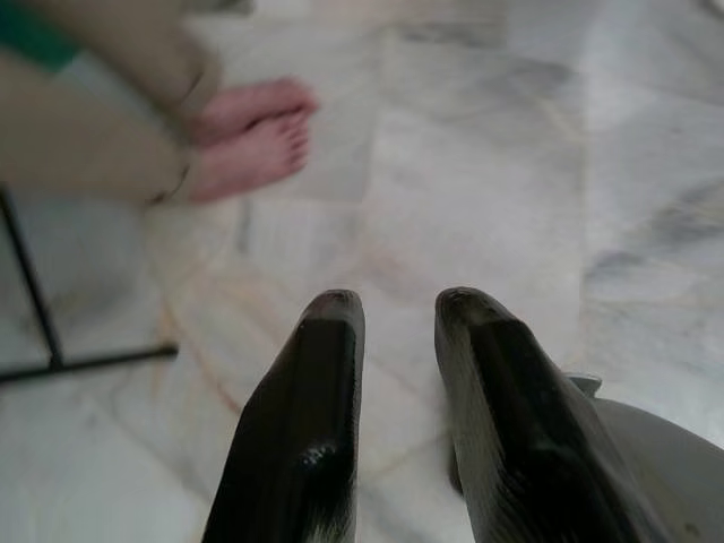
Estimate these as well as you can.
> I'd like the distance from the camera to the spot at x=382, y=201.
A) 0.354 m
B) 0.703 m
B) 0.703 m
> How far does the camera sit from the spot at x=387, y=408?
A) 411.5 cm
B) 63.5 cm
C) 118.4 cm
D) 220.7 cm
B) 63.5 cm
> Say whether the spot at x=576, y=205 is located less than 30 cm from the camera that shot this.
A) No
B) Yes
A) No
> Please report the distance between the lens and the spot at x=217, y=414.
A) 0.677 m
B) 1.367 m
A) 0.677 m
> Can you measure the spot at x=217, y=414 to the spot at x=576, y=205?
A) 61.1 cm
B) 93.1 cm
A) 61.1 cm
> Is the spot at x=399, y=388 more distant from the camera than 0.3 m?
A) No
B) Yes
B) Yes
